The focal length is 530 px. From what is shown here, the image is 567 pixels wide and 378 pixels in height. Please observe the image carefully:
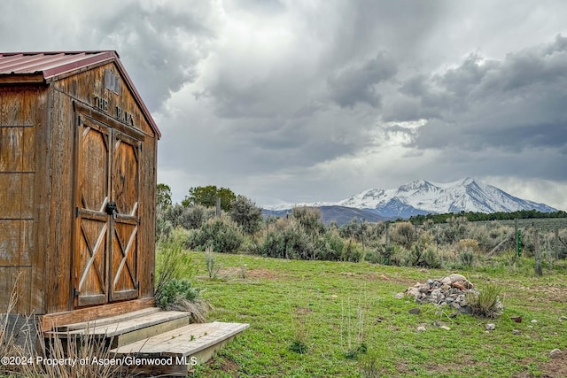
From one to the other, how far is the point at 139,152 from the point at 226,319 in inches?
125

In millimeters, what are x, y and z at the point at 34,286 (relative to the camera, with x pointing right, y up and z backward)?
(-2811, -1103, -5988)

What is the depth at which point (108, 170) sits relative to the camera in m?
7.48

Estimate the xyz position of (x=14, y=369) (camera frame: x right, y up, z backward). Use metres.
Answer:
(-2.92, -1.96, -5.75)

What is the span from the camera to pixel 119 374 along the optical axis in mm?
5625

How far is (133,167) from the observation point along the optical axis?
8328 millimetres

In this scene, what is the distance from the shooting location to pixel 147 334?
22.9 feet

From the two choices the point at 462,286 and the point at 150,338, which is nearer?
the point at 150,338

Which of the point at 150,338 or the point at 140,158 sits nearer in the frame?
the point at 150,338

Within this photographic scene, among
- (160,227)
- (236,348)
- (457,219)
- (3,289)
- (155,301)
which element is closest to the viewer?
(3,289)

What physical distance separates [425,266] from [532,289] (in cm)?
606

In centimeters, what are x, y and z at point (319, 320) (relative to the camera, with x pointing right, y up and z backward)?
(63, -233, -936)

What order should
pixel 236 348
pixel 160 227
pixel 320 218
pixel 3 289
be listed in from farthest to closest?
pixel 320 218 → pixel 160 227 → pixel 236 348 → pixel 3 289

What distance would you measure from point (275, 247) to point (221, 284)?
8.64 metres

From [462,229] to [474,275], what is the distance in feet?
44.7

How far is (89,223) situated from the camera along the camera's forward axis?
6938 millimetres

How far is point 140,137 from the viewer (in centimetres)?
859

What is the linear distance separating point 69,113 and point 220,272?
8490 millimetres

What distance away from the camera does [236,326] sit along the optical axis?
26.2 ft

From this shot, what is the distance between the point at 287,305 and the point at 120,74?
17.4ft

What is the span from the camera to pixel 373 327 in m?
9.21

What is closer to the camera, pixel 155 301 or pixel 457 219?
pixel 155 301

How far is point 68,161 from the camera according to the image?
647cm
